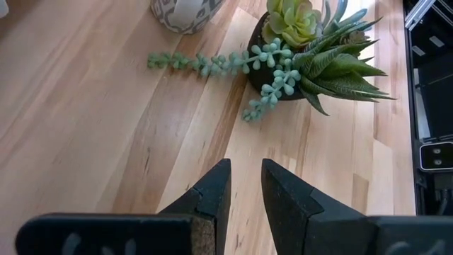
alignment offset from the gripper axis to the dark pot at (260, 76) - Right by 2.3 cm and up by 2.6 cm.
forward distance from the fingertips along the gripper's axis to the dark pot at (260, 76) - 14.6 cm.
jaw tips to the grey-patterned white mug at (180, 10) forward along the gripper's axis - 11.7 cm.
the grey-patterned white mug at (180, 10) offset above or below gripper aim (wrist camera) - Up by 8.4 cm.
